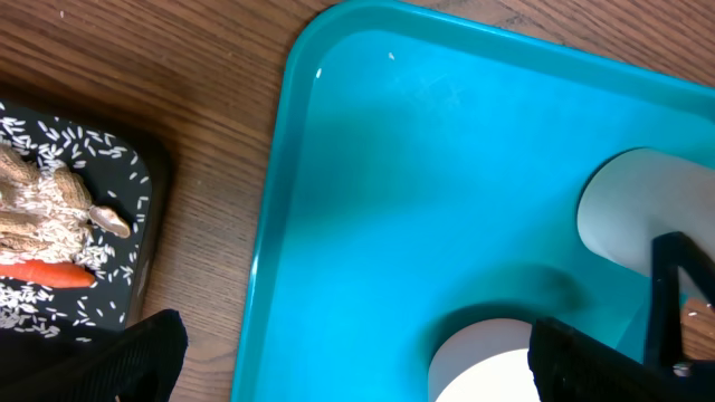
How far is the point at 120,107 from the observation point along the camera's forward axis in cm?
21.0

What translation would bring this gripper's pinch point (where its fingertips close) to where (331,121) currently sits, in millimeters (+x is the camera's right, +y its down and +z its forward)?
(-16, -82, 122)

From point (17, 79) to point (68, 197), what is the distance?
69 mm

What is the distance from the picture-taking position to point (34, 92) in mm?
204

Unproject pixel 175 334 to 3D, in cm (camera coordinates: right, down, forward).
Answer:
(-4.7, 3.4, 9.1)

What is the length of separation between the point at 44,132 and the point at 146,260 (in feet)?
0.311

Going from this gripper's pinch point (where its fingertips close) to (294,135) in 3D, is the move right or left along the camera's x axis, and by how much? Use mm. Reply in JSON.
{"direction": "left", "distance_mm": 37}

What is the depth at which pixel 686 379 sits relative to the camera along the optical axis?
0.167 metres

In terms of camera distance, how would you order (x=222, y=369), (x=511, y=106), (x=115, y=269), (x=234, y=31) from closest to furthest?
(x=234, y=31) → (x=511, y=106) → (x=115, y=269) → (x=222, y=369)

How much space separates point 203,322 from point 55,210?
11.8cm

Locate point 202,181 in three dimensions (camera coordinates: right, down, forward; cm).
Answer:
(-9.8, -1.3, 22.7)

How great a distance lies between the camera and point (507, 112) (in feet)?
0.724

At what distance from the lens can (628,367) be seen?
0.217 feet

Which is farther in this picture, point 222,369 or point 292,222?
point 222,369

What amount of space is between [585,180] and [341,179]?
16.1 cm

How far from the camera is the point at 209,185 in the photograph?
228mm

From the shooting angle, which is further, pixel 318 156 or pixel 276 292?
pixel 276 292

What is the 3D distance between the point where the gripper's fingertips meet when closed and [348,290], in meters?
0.166

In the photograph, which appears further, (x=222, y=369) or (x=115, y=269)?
(x=222, y=369)

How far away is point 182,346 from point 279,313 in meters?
0.171

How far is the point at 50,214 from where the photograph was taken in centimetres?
21.6

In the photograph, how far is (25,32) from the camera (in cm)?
19.4

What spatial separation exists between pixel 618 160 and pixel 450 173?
4.26 inches

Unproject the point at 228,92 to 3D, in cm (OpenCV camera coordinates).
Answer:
(-7.6, -6.4, 21.0)

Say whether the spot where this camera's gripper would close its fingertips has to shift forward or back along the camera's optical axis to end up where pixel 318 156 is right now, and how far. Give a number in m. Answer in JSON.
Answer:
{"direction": "forward", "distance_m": 0.129}

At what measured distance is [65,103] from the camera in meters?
0.207

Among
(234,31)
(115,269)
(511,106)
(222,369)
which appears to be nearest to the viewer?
(234,31)
